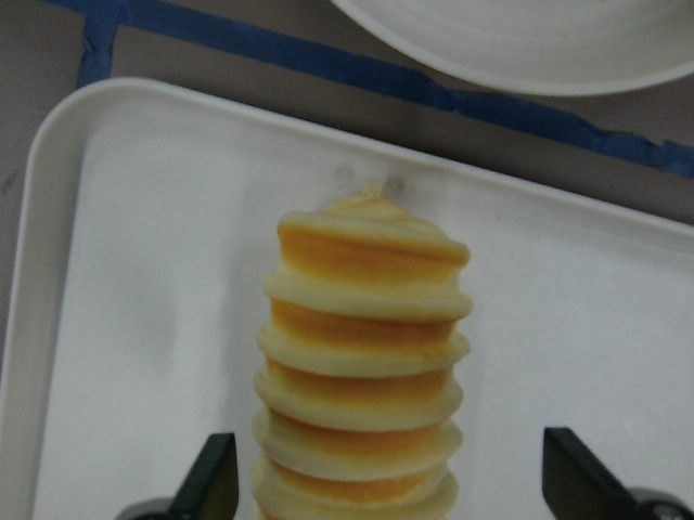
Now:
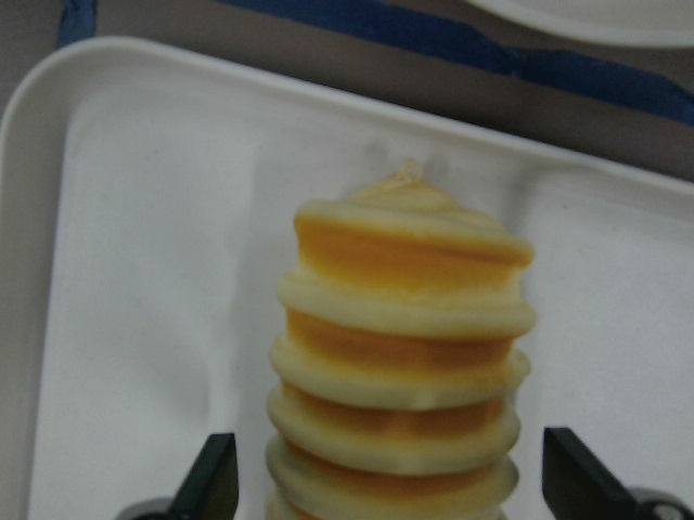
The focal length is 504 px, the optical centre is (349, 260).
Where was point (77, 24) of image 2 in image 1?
[95, 64]
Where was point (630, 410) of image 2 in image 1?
[556, 386]
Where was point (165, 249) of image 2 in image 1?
[167, 253]
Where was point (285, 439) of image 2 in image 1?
[270, 408]
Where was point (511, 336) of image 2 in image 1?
[450, 319]
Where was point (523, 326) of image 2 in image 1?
[460, 311]
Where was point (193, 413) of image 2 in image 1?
[189, 393]
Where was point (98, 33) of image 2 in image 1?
[114, 72]
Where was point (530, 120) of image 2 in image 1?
[469, 148]
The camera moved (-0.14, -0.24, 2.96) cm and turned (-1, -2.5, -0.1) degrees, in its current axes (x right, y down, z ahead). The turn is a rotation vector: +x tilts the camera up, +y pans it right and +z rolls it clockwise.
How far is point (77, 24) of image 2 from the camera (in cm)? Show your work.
Match in image 1: (95, 64)
Lens distortion: small
With the camera's turn undone = (95, 64) rotated by (1, 2.5, 0.1) degrees = (121, 58)
Shift in x = 121 - 77 = 44 px
Pixels from centre = 121 - 349 = -228 px
Depth = (focal length × move right - pixels from centre × move ahead) / shift = (504 × (-0.14) - (-228) × 2.96) / 44 = (-70.56 - (-674.88)) / 44 = 604.32 / 44 = 13.7 cm
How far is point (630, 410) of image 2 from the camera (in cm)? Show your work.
Match in image 1: (556, 386)
Lens distortion: small
With the camera's turn undone = (556, 386) rotated by (1, 2.5, 0.1) degrees = (581, 379)
Shift in x = 581 - 630 = -49 px
Pixels from centre = 581 - 349 = 232 px
Depth = (focal length × move right - pixels from centre × move ahead) / shift = (504 × (-0.14) - 232 × 2.96) / (-49) = (-70.56 - 686.72) / (-49) = -757.28 / (-49) = 15.5 cm
